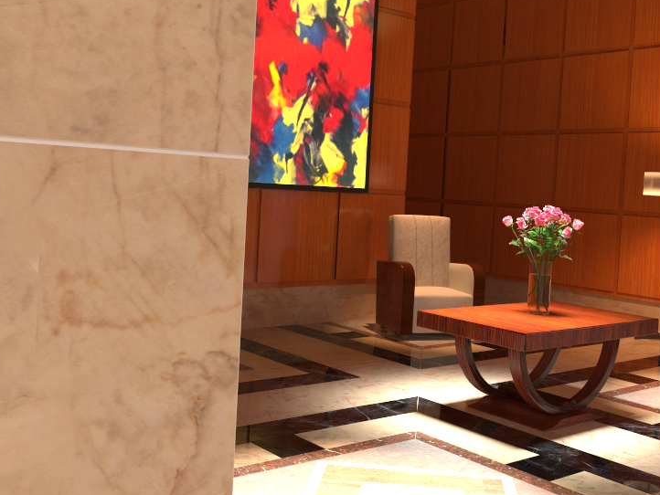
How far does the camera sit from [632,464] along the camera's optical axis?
363cm

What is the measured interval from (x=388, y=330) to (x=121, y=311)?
6080 millimetres

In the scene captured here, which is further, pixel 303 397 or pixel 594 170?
pixel 594 170

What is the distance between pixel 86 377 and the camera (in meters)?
0.75

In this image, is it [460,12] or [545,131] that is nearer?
[545,131]

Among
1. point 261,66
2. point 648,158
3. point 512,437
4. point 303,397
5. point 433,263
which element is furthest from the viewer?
point 648,158

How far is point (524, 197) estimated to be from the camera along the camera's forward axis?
8.73 m

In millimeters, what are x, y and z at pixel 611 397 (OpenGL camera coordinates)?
(1679, -897, -4829)

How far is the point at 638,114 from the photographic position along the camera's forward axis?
301 inches

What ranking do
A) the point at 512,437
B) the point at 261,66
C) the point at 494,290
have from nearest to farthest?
the point at 512,437
the point at 261,66
the point at 494,290

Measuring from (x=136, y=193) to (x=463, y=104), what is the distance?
8.98m

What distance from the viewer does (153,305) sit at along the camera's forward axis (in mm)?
783

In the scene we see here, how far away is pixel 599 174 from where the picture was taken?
7.99 meters

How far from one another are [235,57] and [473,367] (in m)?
3.69

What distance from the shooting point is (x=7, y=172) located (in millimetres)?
689

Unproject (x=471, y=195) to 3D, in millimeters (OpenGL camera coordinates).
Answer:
(1639, 600, -9338)

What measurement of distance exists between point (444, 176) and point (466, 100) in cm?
94

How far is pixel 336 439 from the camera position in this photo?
12.4 ft

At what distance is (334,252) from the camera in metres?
6.97

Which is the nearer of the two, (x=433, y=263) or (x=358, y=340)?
(x=358, y=340)

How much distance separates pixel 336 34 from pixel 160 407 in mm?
6184

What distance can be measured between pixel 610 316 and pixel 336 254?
9.75 ft

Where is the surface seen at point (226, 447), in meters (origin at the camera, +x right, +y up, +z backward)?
(-0.11, -0.21, -0.85)
